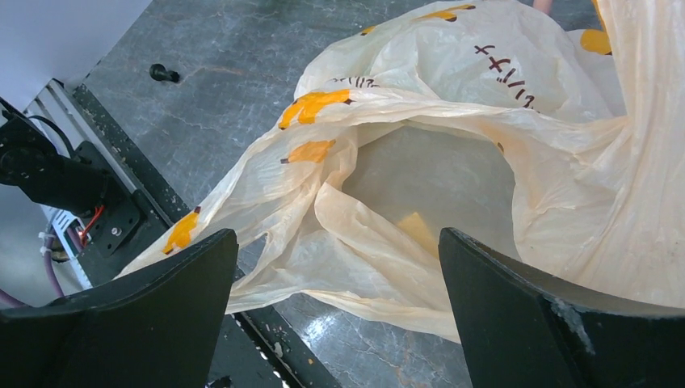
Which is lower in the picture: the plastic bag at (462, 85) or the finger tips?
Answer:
the finger tips
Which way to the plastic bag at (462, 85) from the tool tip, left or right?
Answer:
right
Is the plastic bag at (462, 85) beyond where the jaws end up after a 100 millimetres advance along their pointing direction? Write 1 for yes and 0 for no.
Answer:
0
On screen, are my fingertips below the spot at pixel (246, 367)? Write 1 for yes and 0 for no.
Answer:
0
